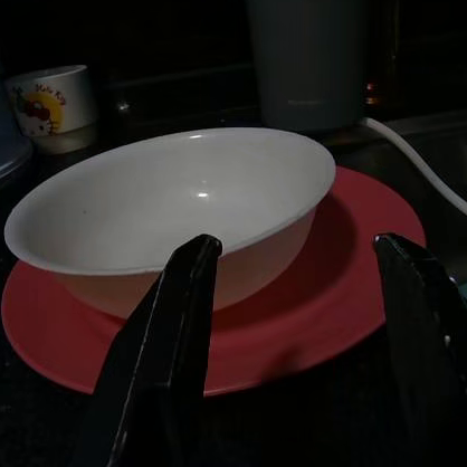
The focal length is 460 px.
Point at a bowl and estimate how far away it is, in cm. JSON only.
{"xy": [103, 224], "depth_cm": 26.0}
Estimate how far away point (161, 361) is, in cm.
6.8
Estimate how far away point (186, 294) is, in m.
0.08
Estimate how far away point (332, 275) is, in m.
0.22
